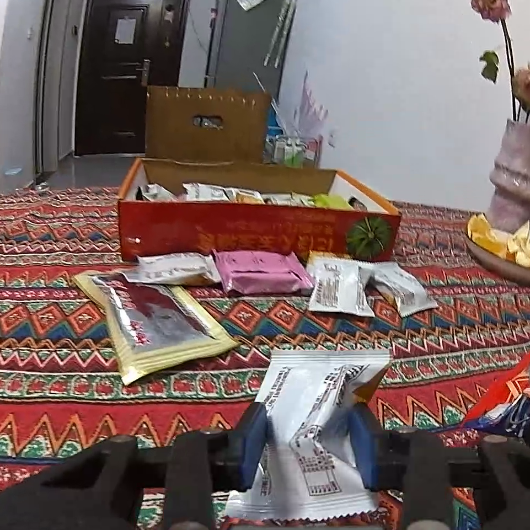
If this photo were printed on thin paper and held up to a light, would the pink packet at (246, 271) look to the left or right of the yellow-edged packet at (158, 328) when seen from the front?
right
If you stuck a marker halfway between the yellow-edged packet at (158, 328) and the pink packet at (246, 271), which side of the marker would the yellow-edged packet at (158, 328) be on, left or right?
left
